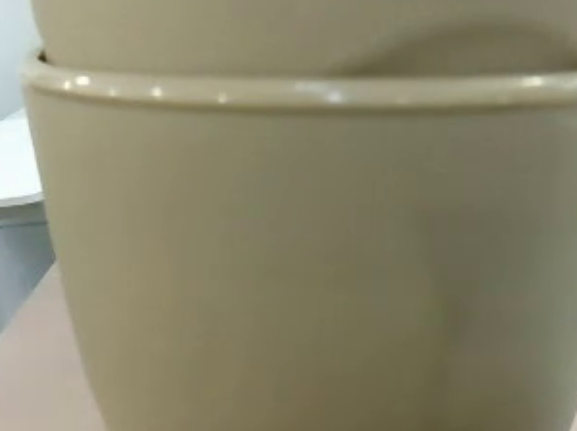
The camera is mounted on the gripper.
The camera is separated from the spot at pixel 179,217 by 6 cm.
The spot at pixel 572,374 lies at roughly 8 cm from the camera.
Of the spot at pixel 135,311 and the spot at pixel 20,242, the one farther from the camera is the spot at pixel 20,242.
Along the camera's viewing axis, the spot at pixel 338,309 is 6 cm out.
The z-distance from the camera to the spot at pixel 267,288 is 6 cm.
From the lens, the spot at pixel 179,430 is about 8 cm away.
